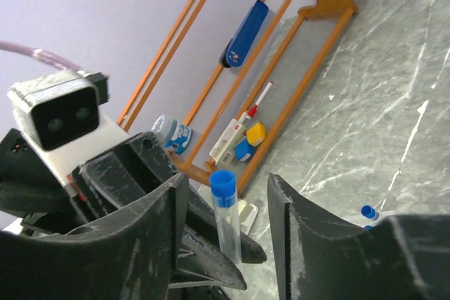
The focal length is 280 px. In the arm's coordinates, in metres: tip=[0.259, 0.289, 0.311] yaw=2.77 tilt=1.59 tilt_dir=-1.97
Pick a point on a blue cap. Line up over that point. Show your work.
Blue cap: at (223, 178)
Spot straight below the gripper: (228, 180)
Gap right in the image ≈ 0.006 m
Gap up in the image ≈ -0.005 m
Image right, in the arm's axes = (cos(yaw), sin(yaw)) = (cos(2.77), sin(2.77)) = (-0.932, 0.363)
Image up, in the arm's axes = (-sin(yaw), cos(yaw)) = (-0.363, -0.932)
Move = gap right · image right + gap up · image up = 0.006 · (-0.932, 0.363) + (-0.005) · (-0.363, -0.932) = (-0.004, 0.007) m
Goal = tip + move = (0.259, 0.289) + (-0.004, 0.007) = (0.255, 0.296) m
Distance to move = √((-0.004)² + 0.007²) = 0.008 m
Lined up before the move (within 0.02 m)? 0.008 < 0.02, so yes
